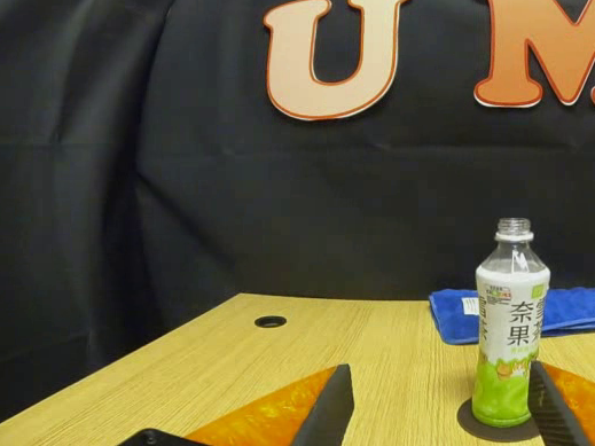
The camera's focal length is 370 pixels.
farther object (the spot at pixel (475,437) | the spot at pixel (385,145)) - the spot at pixel (385,145)
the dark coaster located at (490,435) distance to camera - 242 millimetres
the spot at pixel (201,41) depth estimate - 732 millimetres
